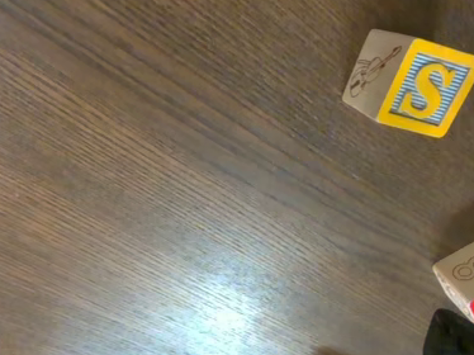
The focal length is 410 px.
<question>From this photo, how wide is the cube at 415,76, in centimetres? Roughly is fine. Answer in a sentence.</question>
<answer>The width across the cube at 415,76 works out to 4 cm.</answer>
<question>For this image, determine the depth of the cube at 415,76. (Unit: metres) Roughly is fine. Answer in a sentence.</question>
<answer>The range from the camera to the cube at 415,76 is 0.14 m.</answer>
